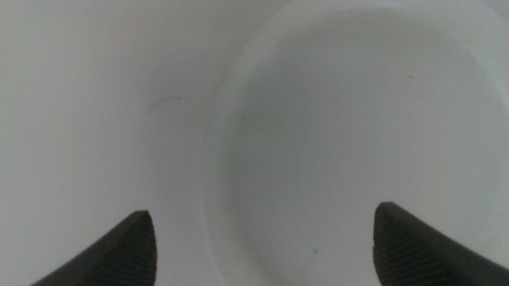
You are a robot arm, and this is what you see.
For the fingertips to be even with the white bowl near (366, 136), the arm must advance 3.0 inches.
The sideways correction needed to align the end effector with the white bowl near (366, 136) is 2.1 inches right.
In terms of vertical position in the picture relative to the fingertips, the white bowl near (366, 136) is further up.
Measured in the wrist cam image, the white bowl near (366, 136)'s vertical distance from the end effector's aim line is 0.3 inches up.
